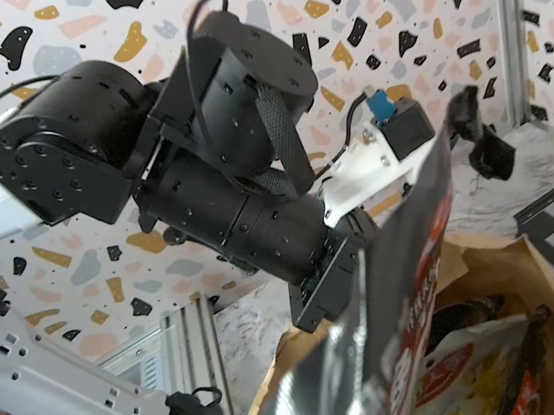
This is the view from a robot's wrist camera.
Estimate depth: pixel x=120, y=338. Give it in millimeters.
833mm

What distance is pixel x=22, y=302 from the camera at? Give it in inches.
29in

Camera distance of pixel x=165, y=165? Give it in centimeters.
25cm

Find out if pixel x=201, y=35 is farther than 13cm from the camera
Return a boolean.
true

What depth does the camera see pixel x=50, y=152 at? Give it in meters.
0.23m

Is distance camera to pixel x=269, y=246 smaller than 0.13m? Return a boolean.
false

